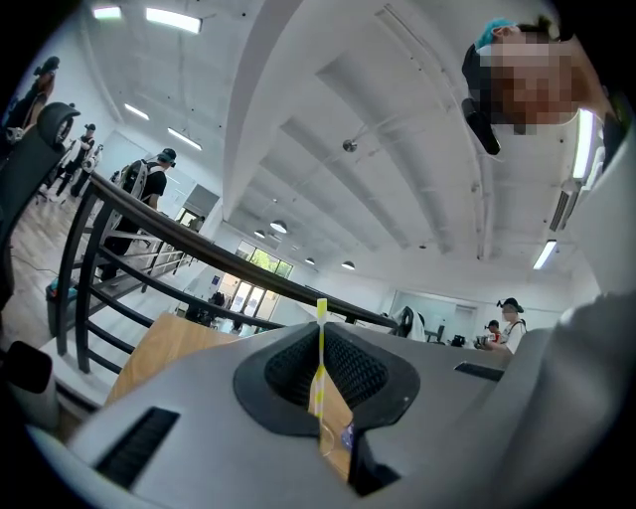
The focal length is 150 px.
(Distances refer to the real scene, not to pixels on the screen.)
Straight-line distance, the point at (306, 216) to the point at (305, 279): 3.58 metres.
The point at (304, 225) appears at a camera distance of 6.89 metres.
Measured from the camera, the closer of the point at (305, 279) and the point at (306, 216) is the point at (306, 216).
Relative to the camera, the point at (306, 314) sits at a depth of 6.98 metres.
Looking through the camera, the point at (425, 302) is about 5.48 metres away.
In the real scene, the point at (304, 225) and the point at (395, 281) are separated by 4.71 metres, point to point.
